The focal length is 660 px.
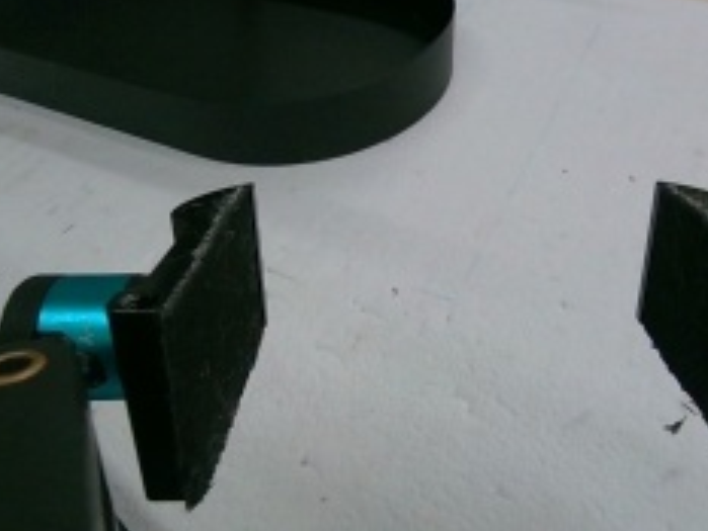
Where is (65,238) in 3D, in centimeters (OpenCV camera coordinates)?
(-10.7, -1.0, 25.5)

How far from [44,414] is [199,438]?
0.023 m

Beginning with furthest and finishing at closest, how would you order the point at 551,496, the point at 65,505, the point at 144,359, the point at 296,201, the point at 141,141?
1. the point at 141,141
2. the point at 296,201
3. the point at 551,496
4. the point at 144,359
5. the point at 65,505

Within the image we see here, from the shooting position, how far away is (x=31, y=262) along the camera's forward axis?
24.7cm

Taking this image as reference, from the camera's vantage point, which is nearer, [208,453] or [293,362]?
[208,453]

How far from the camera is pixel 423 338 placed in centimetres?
20.6

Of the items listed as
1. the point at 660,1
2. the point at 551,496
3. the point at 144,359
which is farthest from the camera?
the point at 660,1

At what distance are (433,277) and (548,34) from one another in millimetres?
179

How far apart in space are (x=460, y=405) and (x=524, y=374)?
2.2 centimetres

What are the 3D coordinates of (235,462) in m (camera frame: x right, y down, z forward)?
(-0.032, 0.054, 0.183)

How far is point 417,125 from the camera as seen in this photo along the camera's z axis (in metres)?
0.285

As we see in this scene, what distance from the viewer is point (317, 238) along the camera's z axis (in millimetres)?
241

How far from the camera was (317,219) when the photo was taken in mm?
248

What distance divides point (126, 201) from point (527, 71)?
189 mm

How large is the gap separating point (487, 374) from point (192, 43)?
25.1 centimetres

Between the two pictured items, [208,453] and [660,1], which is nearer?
[208,453]

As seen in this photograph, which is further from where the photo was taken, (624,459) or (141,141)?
(141,141)

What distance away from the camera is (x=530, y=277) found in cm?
21.9

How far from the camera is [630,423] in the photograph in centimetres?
17.9

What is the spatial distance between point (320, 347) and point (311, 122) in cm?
9.6

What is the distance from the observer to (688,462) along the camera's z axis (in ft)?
0.555

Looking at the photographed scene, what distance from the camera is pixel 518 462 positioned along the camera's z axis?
174 mm

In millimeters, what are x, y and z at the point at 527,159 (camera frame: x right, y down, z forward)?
(70, -43, 263)
